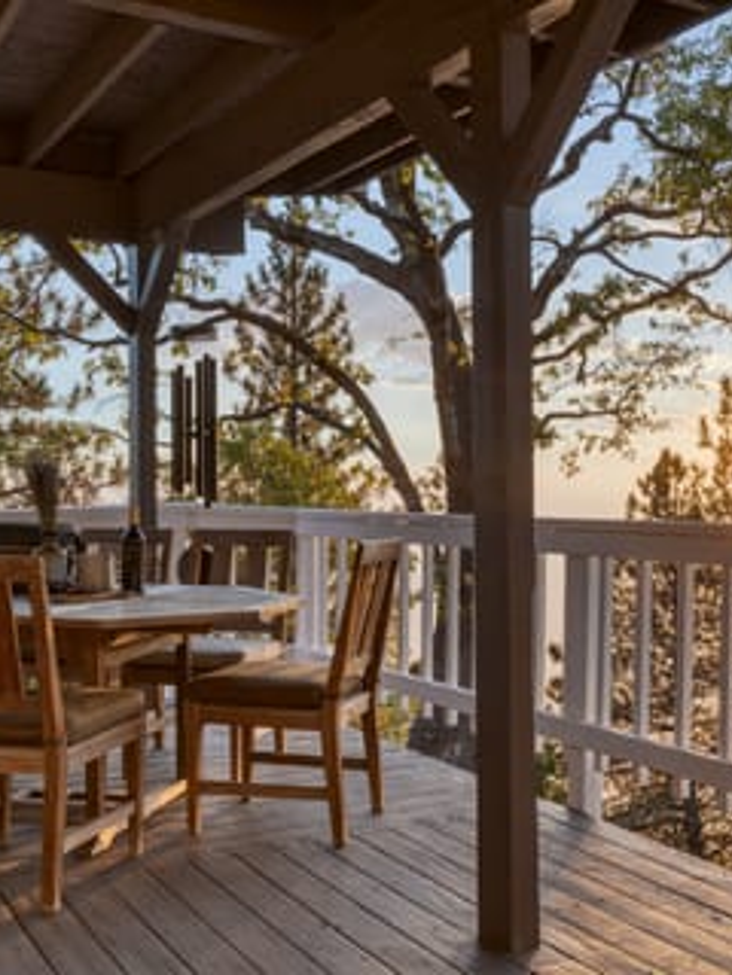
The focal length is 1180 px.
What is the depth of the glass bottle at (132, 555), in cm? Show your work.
Endpoints: (132, 505), (129, 594)
Actual size ≈ 31.1 cm
Apparent size = sqrt((132 - 129)^2 + (594 - 505)^2) = 89 px
Depth = focal length * actual size / apparent size = 1180 * 31.1 / 89 = 412.3 cm
